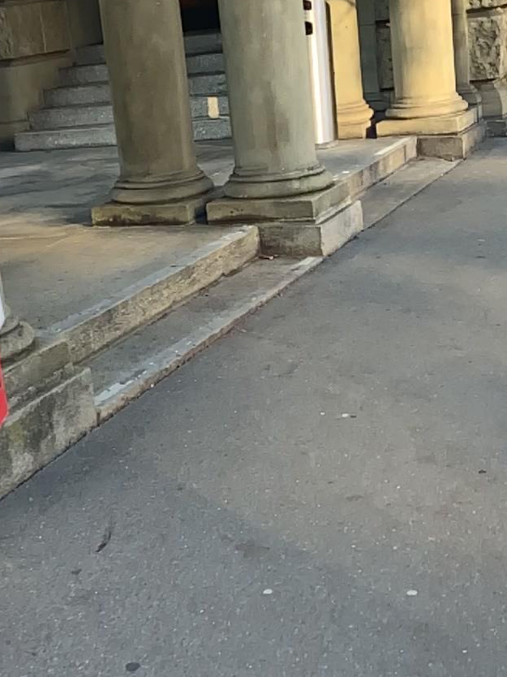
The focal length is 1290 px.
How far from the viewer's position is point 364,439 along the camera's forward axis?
156 inches

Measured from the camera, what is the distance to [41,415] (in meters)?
4.10

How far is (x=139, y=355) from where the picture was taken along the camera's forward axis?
15.9 ft

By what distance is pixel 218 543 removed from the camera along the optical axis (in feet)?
11.0

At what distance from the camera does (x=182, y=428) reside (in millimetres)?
4178

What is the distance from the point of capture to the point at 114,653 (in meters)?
2.87
